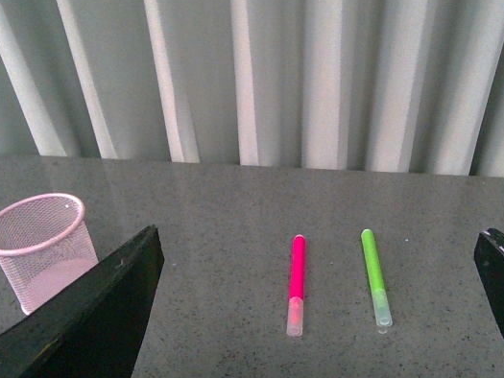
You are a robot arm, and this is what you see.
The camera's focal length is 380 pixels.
### If the pink cup were shoved to the right across the picture, would it head toward the edge or the middle?
The middle.

### Which border of the frame, left or right, lies nearest the pink cup?
Left.

